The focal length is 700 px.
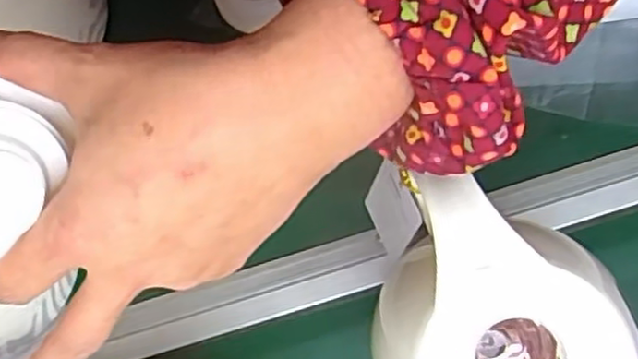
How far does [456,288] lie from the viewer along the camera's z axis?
0.31 meters

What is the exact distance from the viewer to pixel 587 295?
293 mm

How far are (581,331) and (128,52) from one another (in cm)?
21.6

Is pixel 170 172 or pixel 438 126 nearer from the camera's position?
pixel 170 172

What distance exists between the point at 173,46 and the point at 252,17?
286 millimetres

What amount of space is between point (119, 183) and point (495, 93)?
131 mm

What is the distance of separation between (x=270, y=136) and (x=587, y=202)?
12.45 inches

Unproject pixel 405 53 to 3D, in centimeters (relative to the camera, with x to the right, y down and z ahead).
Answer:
(3.0, -4.3, 23.6)

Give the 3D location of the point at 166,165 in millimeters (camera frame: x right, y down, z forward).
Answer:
(-50, -5, 237)

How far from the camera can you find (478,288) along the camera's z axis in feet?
1.01

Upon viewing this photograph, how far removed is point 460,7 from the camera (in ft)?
0.74

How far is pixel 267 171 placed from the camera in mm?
245

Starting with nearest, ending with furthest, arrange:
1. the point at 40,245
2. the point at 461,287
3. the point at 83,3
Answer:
the point at 40,245, the point at 461,287, the point at 83,3

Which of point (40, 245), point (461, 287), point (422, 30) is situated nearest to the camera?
point (422, 30)

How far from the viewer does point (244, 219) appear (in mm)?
259

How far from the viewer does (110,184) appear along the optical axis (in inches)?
9.48

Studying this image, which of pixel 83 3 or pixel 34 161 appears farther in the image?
pixel 83 3

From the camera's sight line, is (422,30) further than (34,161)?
No

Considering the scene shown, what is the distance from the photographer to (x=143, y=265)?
0.836ft

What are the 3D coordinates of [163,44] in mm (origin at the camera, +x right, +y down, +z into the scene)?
(-54, -48, 250)

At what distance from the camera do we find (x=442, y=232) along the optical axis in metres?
0.31

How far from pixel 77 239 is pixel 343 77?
0.11 meters

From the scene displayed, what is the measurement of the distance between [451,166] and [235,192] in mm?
84
